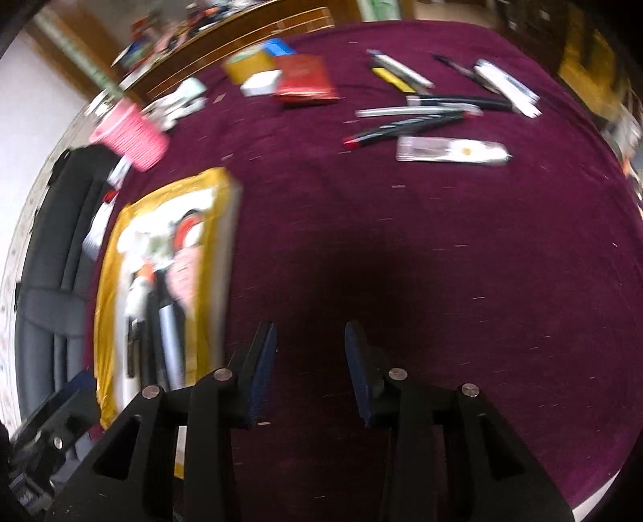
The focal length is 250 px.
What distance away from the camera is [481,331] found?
141mm

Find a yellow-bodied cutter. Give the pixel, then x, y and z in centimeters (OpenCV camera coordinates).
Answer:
[392,78], at (11.1, -24.5, 24.8)

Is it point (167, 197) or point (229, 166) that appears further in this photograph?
point (229, 166)

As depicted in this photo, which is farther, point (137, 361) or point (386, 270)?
point (137, 361)

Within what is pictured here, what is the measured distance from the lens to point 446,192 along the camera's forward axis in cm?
18.4

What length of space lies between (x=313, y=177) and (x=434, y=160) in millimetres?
118

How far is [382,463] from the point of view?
5.15 inches

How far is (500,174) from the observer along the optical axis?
0.170 meters

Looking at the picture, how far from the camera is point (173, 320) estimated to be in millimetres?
212

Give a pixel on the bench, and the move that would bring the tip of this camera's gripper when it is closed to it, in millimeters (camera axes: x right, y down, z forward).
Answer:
(442,261), offset (100, -38, 39)

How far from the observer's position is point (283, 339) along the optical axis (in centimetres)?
18.9

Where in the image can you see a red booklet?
(306, 78)

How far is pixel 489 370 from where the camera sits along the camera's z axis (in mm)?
130

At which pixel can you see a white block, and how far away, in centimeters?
(261,84), 30.8 centimeters

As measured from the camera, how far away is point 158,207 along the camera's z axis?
10.40 inches

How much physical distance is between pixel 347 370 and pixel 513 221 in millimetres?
185

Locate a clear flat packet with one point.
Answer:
[450,151]

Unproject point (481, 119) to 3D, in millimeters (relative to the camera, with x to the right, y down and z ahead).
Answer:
(195, -162, 193)

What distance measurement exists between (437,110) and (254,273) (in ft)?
0.849

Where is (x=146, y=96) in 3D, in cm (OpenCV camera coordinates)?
(-88.5, -90.5, 89.3)

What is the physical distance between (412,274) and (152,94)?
4.835ft
